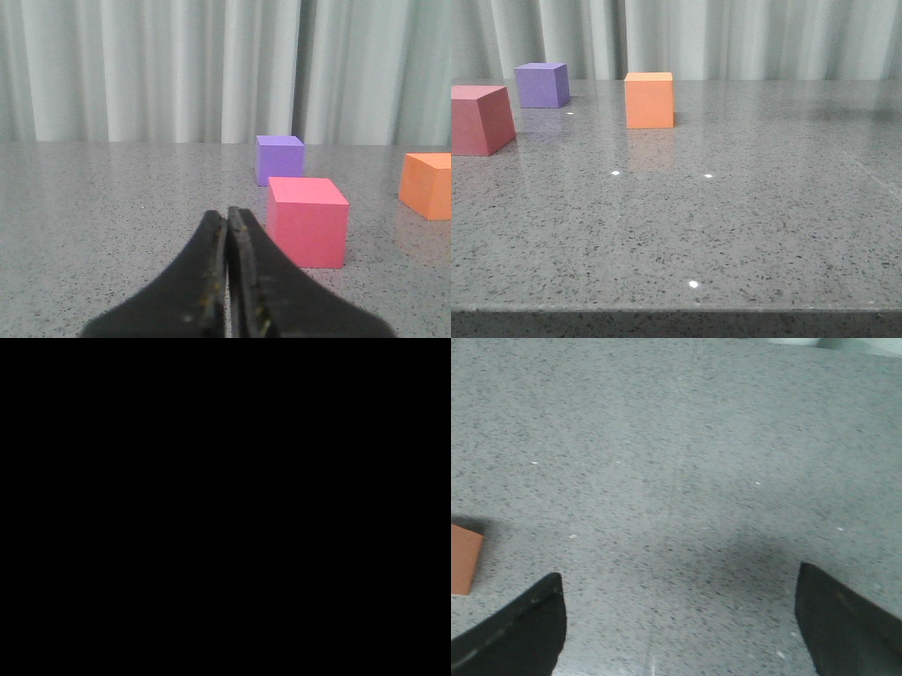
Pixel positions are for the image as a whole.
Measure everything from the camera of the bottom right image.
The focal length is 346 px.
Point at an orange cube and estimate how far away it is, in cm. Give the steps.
Position in the image: (465, 558)
Edges: (467, 530), (467, 594)
Apparent size = 594 − 530 = 64 px
Real size ≈ 6.2 cm
Depth = focal length × real size / apparent size = 346 × 6.2 / 64 = 33.5 cm
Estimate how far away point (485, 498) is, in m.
0.367
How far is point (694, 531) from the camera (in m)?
0.361
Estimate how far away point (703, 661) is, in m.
0.323
